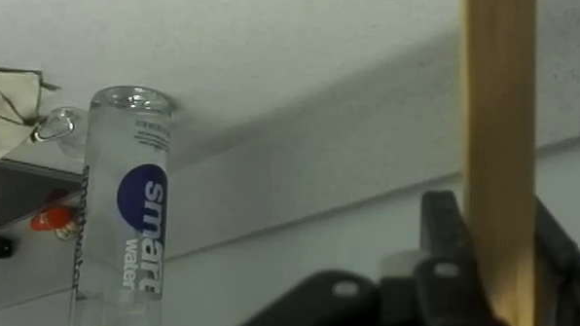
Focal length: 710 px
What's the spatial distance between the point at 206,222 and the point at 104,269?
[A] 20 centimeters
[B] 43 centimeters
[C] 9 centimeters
A
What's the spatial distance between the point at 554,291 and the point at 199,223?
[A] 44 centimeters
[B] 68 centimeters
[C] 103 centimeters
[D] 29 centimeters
B
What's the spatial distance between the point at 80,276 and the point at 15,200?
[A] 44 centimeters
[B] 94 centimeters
A
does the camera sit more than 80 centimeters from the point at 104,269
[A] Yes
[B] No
B
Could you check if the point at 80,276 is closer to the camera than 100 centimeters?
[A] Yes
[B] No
A
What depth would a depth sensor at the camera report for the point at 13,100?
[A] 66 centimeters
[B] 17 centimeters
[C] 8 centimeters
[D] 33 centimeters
A
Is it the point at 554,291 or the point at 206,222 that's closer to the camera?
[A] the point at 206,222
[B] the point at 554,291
B
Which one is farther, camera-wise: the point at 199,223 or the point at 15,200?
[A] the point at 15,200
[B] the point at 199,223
A
